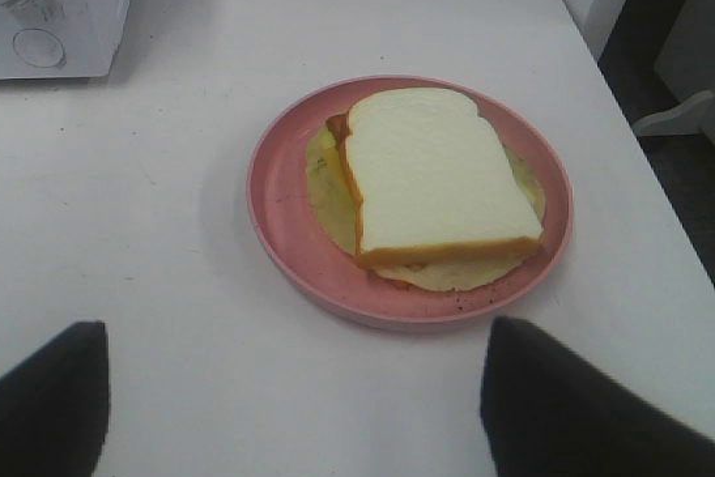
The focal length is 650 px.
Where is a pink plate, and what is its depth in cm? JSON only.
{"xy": [289, 231], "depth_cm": 43.2}
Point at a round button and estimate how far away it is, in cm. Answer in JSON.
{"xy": [37, 46], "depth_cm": 48.9}
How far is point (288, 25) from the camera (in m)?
0.59
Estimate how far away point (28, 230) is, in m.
0.44
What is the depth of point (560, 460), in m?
0.09
